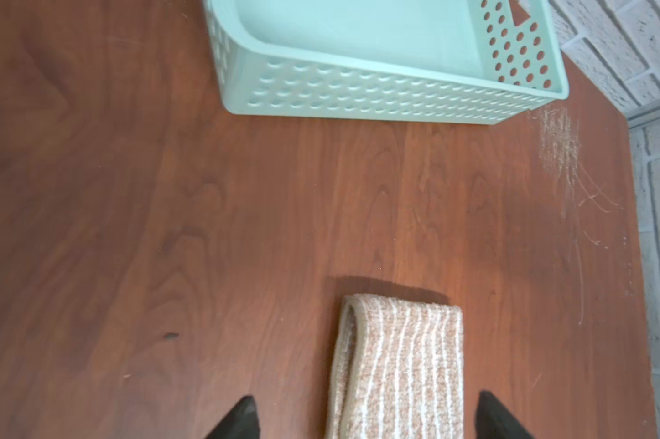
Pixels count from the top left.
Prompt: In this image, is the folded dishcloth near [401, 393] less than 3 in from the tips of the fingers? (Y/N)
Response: N

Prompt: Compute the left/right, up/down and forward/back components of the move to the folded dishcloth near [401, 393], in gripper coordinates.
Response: 2.3 cm right / 12.3 cm down / 9.2 cm forward

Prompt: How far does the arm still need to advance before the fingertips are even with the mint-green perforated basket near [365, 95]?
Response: 16.5 cm

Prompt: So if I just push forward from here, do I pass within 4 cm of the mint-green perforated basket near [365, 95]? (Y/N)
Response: N

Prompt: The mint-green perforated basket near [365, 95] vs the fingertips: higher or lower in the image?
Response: higher

